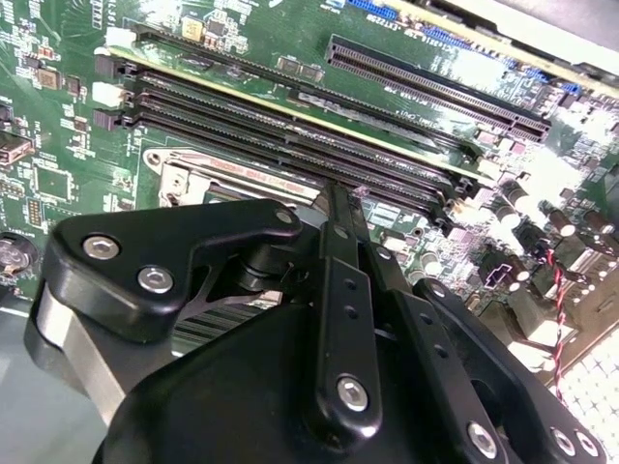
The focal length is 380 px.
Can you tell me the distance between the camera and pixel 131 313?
0.067 metres

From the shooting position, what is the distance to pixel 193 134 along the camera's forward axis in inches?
6.25

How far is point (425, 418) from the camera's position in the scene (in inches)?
2.79

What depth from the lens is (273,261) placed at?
10.7 cm

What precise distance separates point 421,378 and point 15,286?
23.8 cm

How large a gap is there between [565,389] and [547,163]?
106mm

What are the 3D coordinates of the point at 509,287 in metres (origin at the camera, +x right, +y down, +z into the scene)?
(0.098, 0.028, 0.185)

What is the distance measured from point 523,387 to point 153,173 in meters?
0.160

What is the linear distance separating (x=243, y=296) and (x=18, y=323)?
0.186 metres

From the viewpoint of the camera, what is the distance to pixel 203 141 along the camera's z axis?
16.0 cm

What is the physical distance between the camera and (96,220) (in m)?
0.077

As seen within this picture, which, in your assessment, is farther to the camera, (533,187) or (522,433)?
(533,187)

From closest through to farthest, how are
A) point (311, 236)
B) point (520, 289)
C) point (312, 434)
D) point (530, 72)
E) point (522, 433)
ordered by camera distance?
point (312, 434) → point (522, 433) → point (311, 236) → point (530, 72) → point (520, 289)

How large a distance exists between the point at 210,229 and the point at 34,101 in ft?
0.408

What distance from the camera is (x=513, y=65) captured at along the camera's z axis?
5.57 inches

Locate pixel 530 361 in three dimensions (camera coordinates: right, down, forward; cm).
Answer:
(11.0, 6.5, 18.7)

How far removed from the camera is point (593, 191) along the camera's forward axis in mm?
169

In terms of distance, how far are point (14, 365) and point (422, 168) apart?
0.739 ft

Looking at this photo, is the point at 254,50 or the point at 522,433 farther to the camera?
the point at 254,50

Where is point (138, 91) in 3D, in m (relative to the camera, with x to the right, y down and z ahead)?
(-0.066, -0.054, 0.148)

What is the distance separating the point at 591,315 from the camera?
0.570 ft

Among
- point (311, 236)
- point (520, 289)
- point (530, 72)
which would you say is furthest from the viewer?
point (520, 289)
